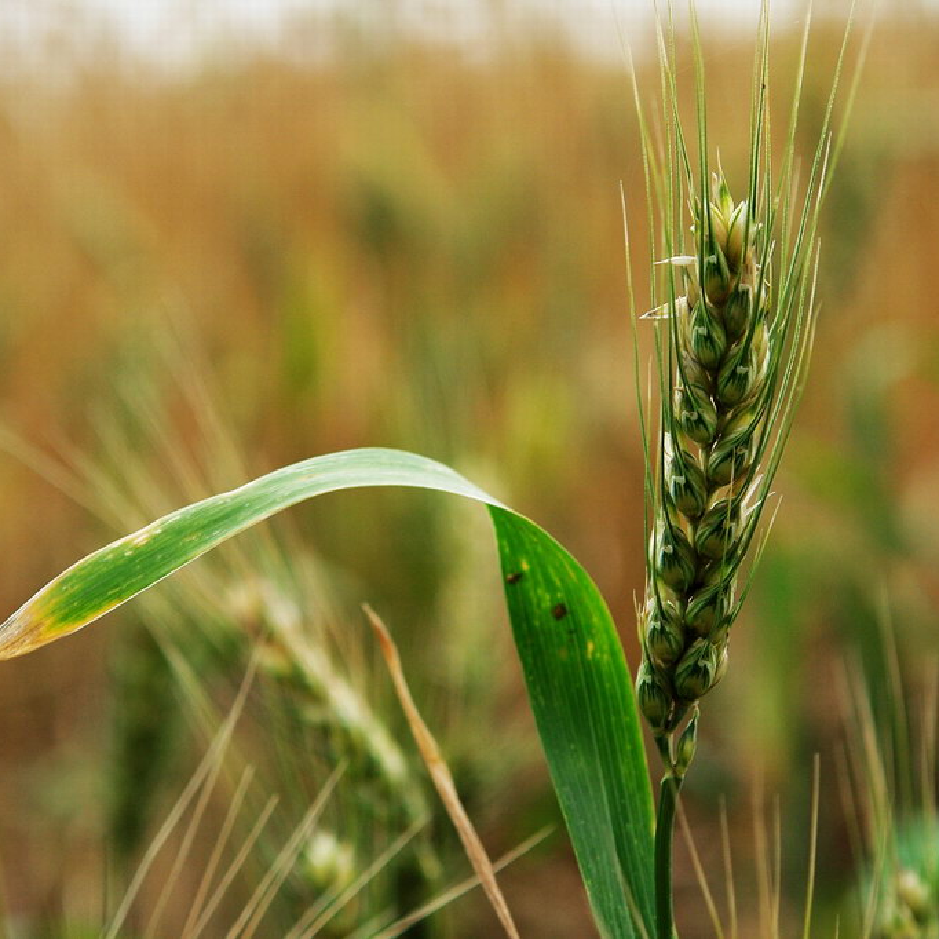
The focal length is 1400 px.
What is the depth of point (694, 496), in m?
0.23
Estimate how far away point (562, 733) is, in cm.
26.1
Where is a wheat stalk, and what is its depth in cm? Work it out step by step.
Position in the image: (719, 399)
Edge pixels: (662, 935), (762, 18)
Size in pixels = sqrt((762 - 662)^2 + (935 - 18)^2) = 922 px
True size ≈ 15.5 cm
Distance from the camera = focal length * true size / size in pixels = 1400 * 15.5 / 922 = 23.5 cm
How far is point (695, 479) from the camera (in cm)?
23.4
